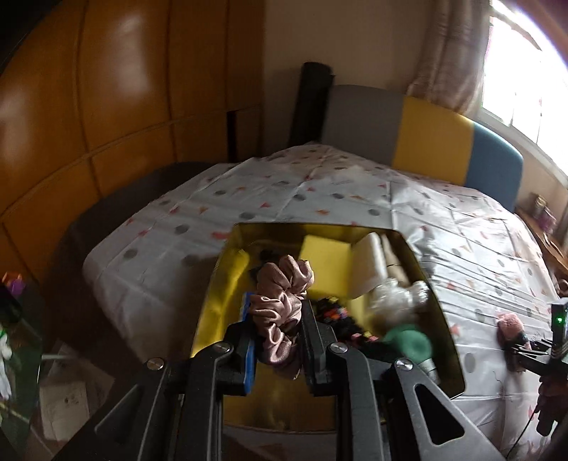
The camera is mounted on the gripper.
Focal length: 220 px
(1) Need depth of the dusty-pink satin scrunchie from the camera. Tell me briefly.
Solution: That's 0.098 m.
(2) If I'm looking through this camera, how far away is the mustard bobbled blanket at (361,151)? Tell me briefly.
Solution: I can't spot any mustard bobbled blanket.
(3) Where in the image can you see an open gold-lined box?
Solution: (227,284)
